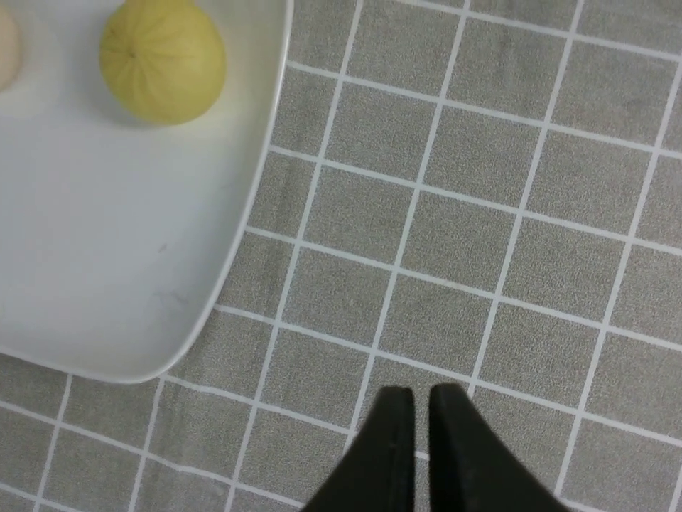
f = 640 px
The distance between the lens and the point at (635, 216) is 28.5 cm.
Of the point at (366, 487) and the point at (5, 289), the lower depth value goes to the point at (366, 487).
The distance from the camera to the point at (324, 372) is 31.6 cm.
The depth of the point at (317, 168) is 31.9 cm.
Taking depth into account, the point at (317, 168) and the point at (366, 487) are 25.0 cm apart.
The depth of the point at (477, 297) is 30.0 cm.
